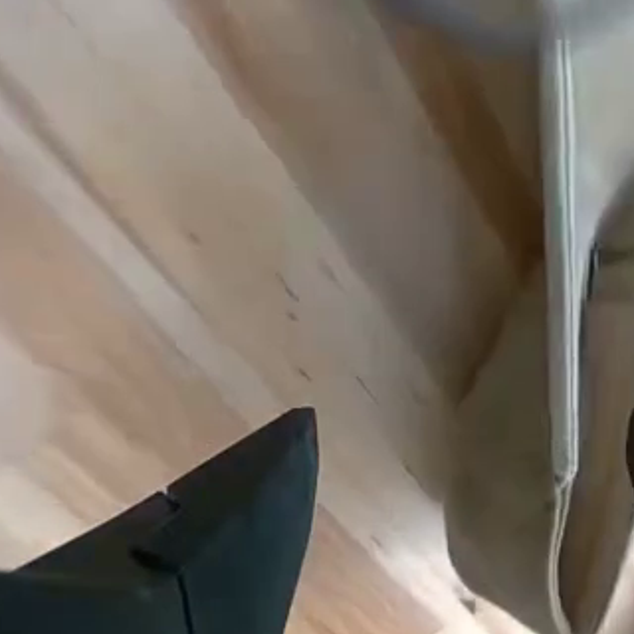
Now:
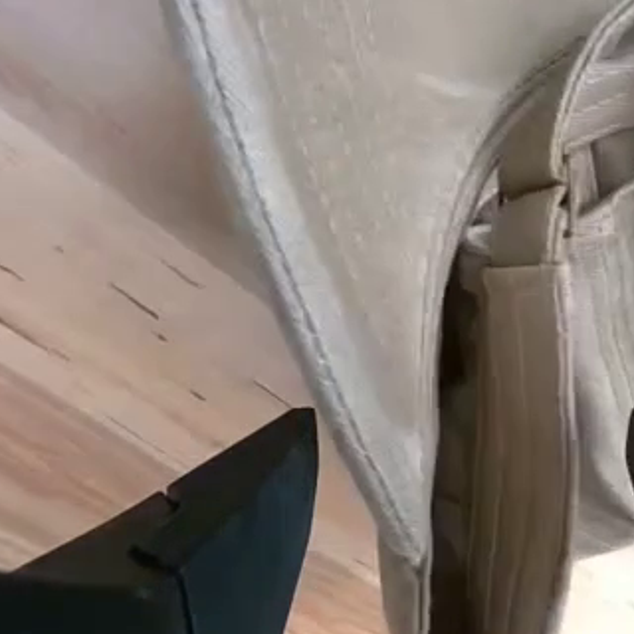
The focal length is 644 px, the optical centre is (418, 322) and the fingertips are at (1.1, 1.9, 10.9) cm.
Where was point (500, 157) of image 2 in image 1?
[602, 233]
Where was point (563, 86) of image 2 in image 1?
out of view
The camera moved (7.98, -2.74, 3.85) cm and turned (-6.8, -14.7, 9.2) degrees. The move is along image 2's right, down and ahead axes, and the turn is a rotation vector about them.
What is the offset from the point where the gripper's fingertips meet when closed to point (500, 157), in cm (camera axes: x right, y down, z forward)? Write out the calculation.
Same point in image 1: (602, 233)
Lens distortion: small
Corrected for the turn = (602, 233) rotated by (6.8, 14.7, -9.2) degrees = (781, 91)
Disparity in x = 781 - 500 = 281 px
Pixels from centre = 781 - 418 = 363 px
Depth = (focal length * move right - pixels from centre * move ahead) / disparity = (644 * 7.98 - 363 * 3.85) / 281 = (5139.12 - 1397.55) / 281 = 3741.57 / 281 = 13.3 cm
Right of the camera = (x - centre x) * depth / focal length = (500 - 418) * 13.3 / 644 = 1.7 cm
Down from the camera = (y - centre y) * depth / focal length = (157 - 322) * 13.3 / 644 = -3.4 cm
Offset = (right, down, depth) - fingertips = (1.7, -3.4, 13.3) - (1.1, 1.9, 10.9) = (0.6, -5.3, 2.4) cm
Between the fingers? no
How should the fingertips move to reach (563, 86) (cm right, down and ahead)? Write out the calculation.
Same point in image 1: out of view, so can't triangulate
Depth: about 12.4 cm
Right of the camera = (x - centre x) * depth / focal length = (563 - 418) * 12.4 / 644 = 2.8 cm
Down from the camera = (y - centre y) * depth / focal length = (86 - 322) * 12.4 / 644 = -4.5 cm
Offset = (right, down, depth) - fingertips = (2.8, -4.5, 12.4) - (1.1, 1.9, 10.9) = (1.7, -6.4, 1.5) cm
Between the fingers? no
